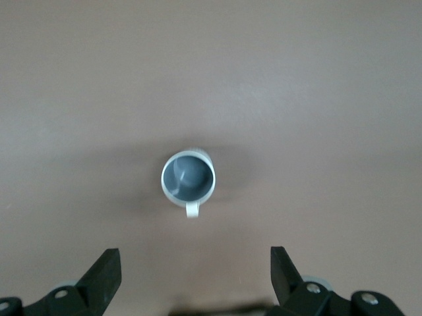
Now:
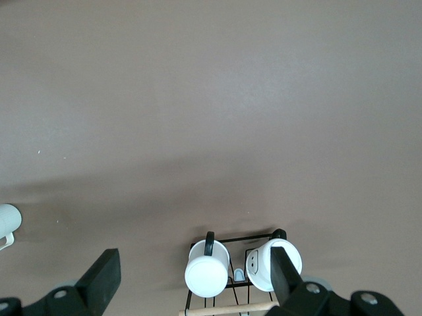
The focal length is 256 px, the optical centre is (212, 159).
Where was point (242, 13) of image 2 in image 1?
[240, 37]
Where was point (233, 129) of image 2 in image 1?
[224, 179]
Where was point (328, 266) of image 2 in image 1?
out of view
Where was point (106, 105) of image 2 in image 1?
[64, 144]
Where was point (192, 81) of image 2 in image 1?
[175, 118]
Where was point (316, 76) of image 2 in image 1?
[329, 119]
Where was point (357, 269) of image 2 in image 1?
out of view
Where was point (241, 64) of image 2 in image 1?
[237, 101]
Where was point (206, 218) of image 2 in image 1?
[188, 284]
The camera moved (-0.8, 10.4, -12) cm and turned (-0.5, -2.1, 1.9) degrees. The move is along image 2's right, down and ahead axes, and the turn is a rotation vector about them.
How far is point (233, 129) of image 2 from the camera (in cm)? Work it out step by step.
Same point in image 1: (224, 179)
Lens distortion: small
Corrected for the turn = (224, 179) rotated by (0.5, 2.1, -1.9) degrees = (234, 176)
Parallax in y = 176 - 129 = 47 px
Pixels from centre = 176 - 159 = 17 px
Depth = (focal length × move down - pixels from centre × move ahead) / parallax = (256 × 10.4 - 17 × (-12)) / 47 = (2662.4 - (-204)) / 47 = 2866.4 / 47 = 61.0 cm
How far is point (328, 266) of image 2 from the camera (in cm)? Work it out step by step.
Same point in image 1: out of view, so can't triangulate
Depth by eye ≈ 64.7 cm
